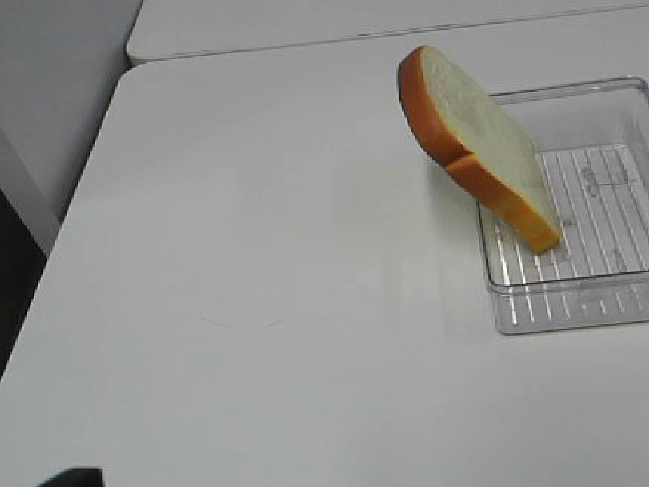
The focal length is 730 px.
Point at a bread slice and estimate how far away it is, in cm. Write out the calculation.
Location: (460, 126)
Edge pixels: (399, 66), (559, 226)
Apparent size = √((559 - 399)² + (226 - 66)²) = 226 px
Real size ≈ 14.5 cm
Distance = focal length · real size / apparent size = 730 · 14.5 / 226 = 46.8 cm
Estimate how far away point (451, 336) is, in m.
0.451
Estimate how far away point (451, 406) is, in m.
0.419
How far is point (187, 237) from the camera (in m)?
0.533
